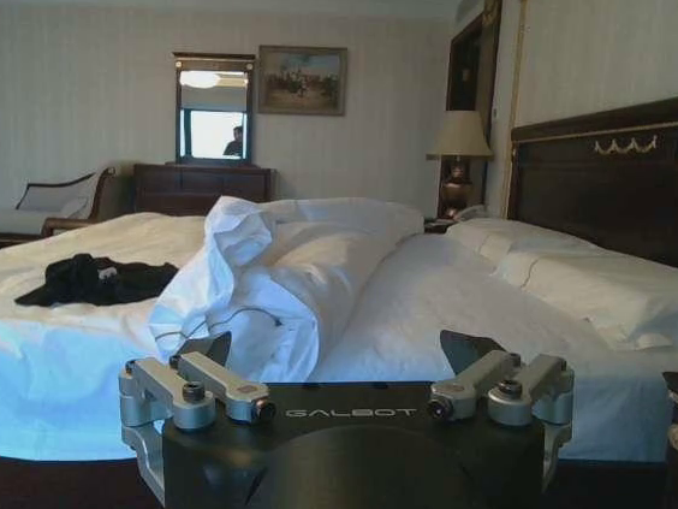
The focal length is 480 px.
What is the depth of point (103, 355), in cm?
87.0
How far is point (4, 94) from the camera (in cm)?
438.4
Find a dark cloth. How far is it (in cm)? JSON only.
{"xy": [81, 279], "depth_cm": 110.8}
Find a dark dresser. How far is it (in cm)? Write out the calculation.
Location: (168, 189)
Endpoints: (136, 188), (271, 192)
Apparent size = sqrt((271 - 136)**2 + (192 - 188)**2) = 135 px
True size ~ 115.3 cm
Distance = focal length * true size / apparent size = 480 * 115.3 / 135 = 410.0 cm
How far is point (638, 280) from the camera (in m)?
1.16
